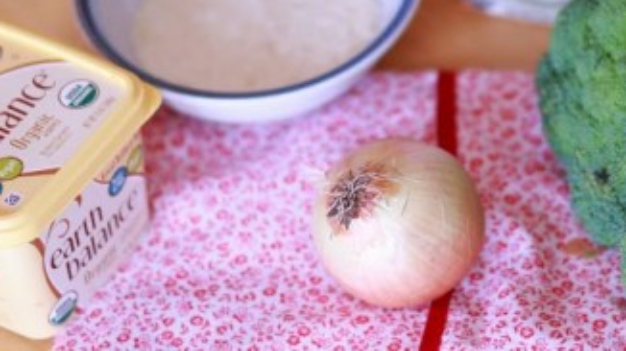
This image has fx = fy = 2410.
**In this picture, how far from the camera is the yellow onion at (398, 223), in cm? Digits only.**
96.0

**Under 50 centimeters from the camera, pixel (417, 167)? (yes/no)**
No.

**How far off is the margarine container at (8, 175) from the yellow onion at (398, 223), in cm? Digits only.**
15.6

